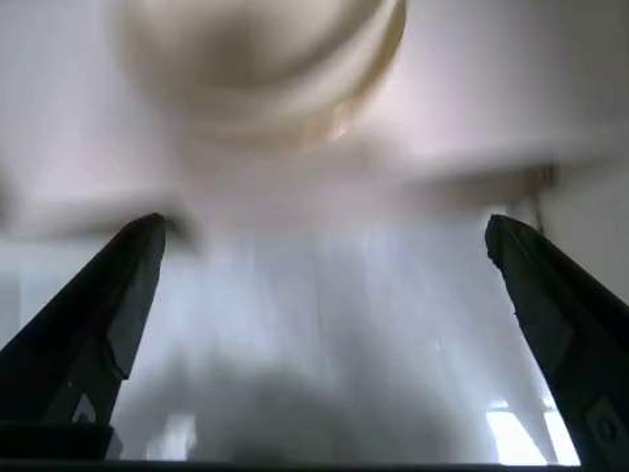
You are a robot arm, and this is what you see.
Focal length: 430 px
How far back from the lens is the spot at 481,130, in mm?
225

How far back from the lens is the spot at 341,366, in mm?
634

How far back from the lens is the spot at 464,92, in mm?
229

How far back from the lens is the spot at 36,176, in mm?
282

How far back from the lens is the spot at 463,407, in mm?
596

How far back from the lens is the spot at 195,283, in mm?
693

